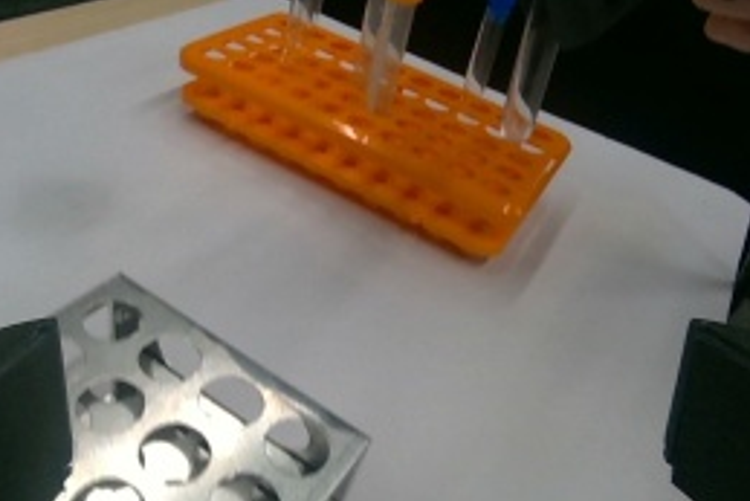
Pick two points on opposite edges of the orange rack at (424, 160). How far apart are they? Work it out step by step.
True span: about 24.1 cm
Edge pixels: (188, 43), (532, 204)
Span in pixels = sqrt((532 - 188)^2 + (204 - 43)^2) = 380 px
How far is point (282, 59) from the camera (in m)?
0.42
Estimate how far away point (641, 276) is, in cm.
40.0
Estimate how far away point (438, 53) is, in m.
0.69
